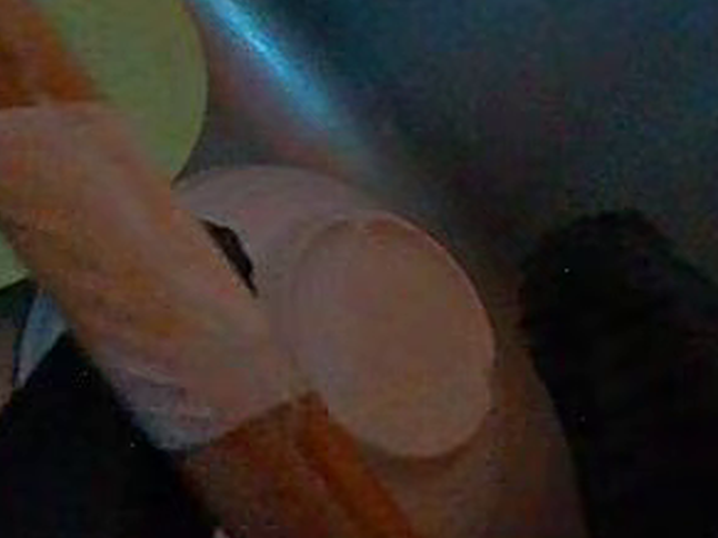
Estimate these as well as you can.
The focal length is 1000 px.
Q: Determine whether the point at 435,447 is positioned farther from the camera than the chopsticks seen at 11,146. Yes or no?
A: Yes.
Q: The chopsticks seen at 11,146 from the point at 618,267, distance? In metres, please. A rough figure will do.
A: 0.05 m.
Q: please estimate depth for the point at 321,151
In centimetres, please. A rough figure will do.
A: 32 cm.
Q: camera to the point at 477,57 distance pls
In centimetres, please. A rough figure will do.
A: 30 cm.
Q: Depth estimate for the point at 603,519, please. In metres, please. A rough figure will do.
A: 0.09 m.
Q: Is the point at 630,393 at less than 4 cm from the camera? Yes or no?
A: No.
